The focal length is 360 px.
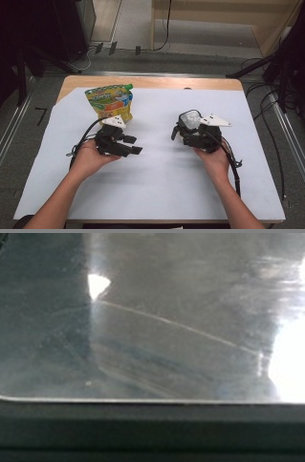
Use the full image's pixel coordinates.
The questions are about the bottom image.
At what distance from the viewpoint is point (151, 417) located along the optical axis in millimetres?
63

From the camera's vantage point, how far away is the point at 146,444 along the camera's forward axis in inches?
2.46

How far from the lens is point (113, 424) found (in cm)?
6.2

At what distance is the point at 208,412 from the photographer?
0.211ft

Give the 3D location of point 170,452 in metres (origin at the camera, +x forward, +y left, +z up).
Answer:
(0.064, -0.003, -0.018)

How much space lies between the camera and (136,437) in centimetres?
6.2

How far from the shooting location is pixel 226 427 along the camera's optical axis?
0.064m

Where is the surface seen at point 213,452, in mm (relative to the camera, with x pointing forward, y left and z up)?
(64, -11, -19)

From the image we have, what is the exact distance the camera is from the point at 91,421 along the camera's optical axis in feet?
0.201

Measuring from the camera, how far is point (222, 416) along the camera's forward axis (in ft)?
0.211
